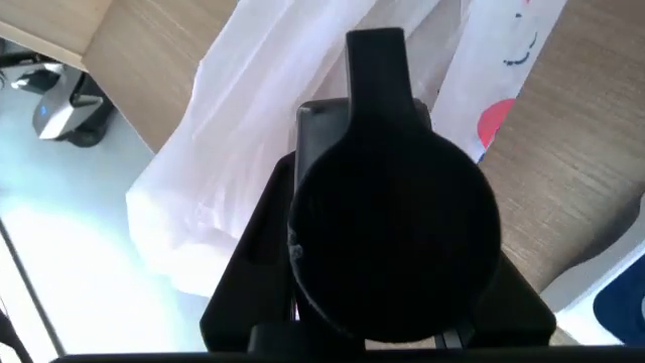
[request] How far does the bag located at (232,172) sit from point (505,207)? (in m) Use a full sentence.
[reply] distance from point (505,207) to the bag located at (232,172) is roughly 0.188 metres
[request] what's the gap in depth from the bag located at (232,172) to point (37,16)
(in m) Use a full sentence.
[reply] Measured from the camera, point (37,16) sits behind the bag located at (232,172) by 0.163 metres.
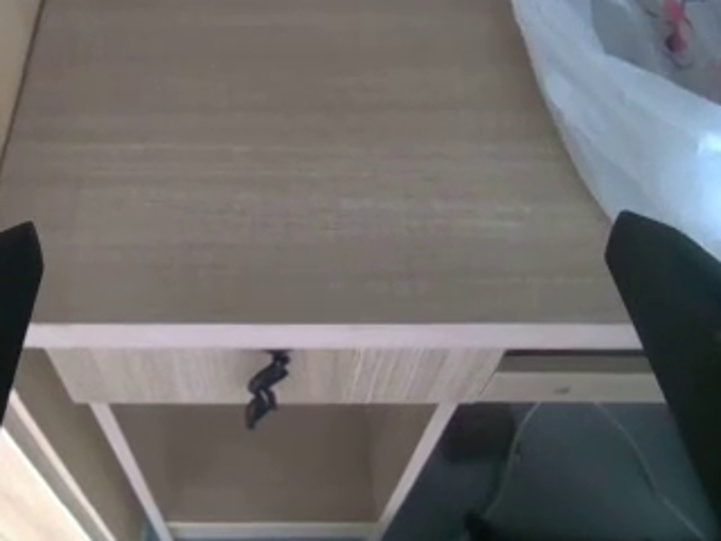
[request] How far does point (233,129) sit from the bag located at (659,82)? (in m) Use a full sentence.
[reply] distance from the bag located at (659,82) to point (233,129) is roughly 0.240 metres
